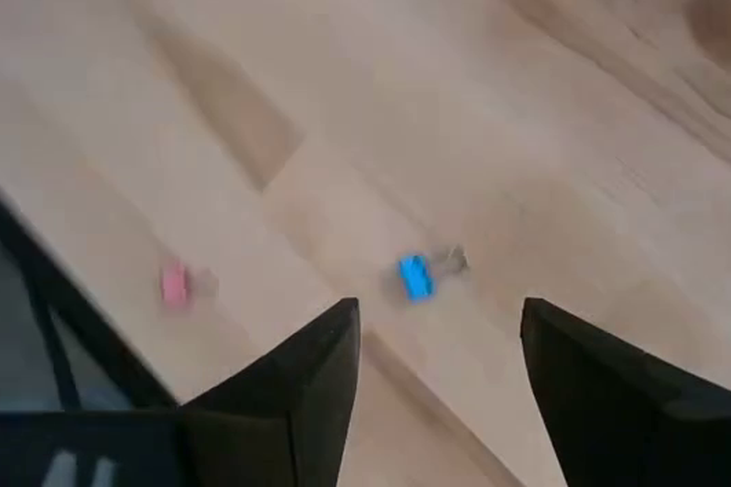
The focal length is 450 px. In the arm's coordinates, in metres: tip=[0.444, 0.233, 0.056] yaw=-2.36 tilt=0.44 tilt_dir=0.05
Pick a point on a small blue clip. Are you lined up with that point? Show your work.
Small blue clip: at (417, 278)
Where the gripper would land: (483, 280)
Gap right in the image ~ -0.023 m
Gap up in the image ~ 0.001 m
Image right, in the arm's axes = (cos(yaw), sin(yaw)) = (cos(-2.36), sin(-2.36)) = (-0.710, -0.704)
Image up, in the arm's axes = (-sin(yaw), cos(yaw)) = (0.704, -0.710)
Move = gap right * image right + gap up * image up = -0.023 * (-0.710, -0.704) + 0.001 * (0.704, -0.710) = (0.017, 0.015) m
New position = tip + move = (0.444, 0.233) + (0.017, 0.015) = (0.461, 0.248) m
Distance to move = sqrt(0.017**2 + 0.015**2) = 0.023 m
Lined up (within 0.02 m)? 0.023 >= 0.02, so no
